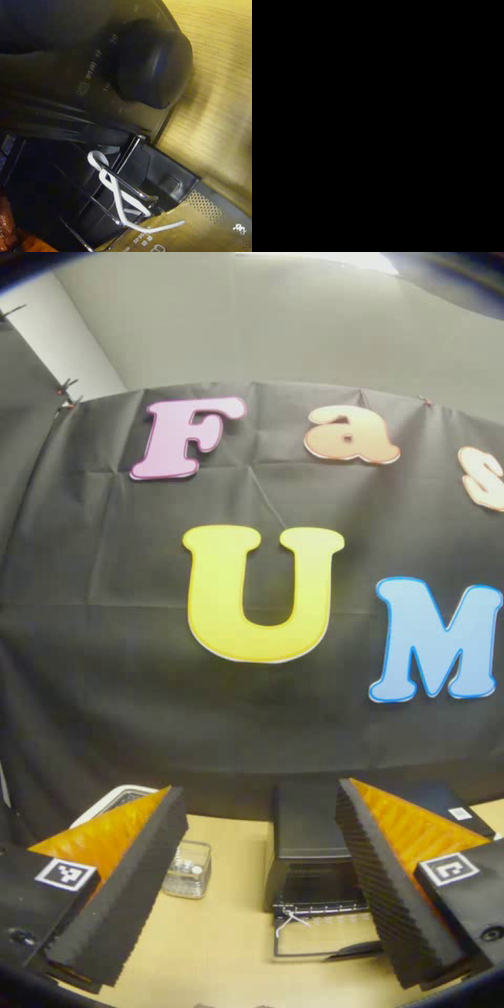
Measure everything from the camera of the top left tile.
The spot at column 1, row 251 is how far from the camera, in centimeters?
Around 9.4 centimeters.
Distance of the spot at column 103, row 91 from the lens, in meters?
It's roughly 0.093 meters from the lens.
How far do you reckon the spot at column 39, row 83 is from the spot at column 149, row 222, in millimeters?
Looks like 111 millimeters.
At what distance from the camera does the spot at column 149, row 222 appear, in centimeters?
Approximately 13.5 centimeters.
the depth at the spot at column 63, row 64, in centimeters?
The camera is 7.0 centimeters from the spot at column 63, row 64.
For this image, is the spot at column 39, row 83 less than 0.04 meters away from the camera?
No.
